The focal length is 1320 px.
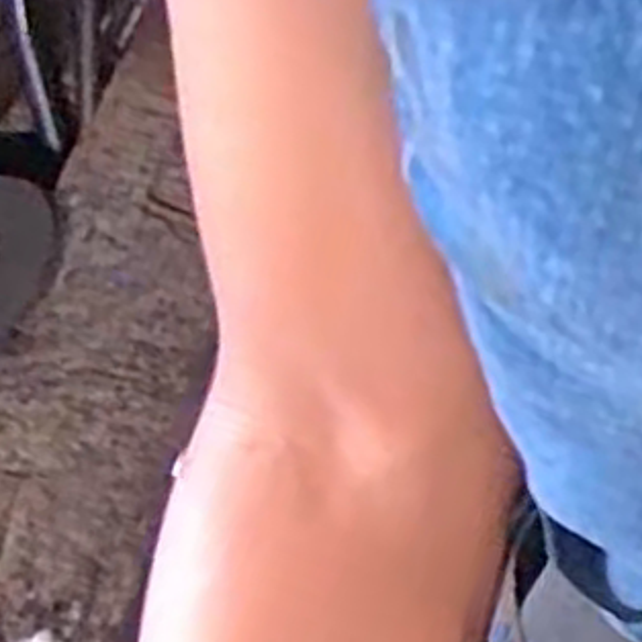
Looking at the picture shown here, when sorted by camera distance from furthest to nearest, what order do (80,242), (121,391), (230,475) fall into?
(80,242) > (121,391) > (230,475)

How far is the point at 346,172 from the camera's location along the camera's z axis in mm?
280

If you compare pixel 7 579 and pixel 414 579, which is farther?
pixel 7 579

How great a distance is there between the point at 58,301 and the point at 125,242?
5.5 centimetres

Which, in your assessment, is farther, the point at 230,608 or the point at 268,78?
the point at 230,608

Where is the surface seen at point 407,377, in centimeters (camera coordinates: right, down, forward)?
(2.1, 1.3, 31.4)

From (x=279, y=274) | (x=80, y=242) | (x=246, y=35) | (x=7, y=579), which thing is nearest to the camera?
(x=246, y=35)

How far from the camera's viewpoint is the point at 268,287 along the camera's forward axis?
0.304 metres

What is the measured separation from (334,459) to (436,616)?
4.9cm

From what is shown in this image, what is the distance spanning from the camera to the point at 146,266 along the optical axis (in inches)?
25.95

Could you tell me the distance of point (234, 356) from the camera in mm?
334

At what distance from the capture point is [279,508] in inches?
12.93

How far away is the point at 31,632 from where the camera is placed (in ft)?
1.638

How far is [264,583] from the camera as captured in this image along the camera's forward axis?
32.6 cm

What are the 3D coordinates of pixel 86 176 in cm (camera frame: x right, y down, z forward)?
(-12.8, -7.8, 72.2)

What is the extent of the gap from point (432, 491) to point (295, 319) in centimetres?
5.8

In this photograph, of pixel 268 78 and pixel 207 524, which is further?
pixel 207 524

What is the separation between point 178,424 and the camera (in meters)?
0.585

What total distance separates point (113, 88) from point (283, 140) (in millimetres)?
530

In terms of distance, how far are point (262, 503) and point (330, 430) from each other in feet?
0.087

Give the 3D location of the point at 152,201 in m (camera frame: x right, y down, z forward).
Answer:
(-0.090, -0.063, 0.702)

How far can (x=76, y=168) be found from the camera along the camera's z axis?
728 millimetres

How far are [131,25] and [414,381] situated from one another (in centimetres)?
60.0
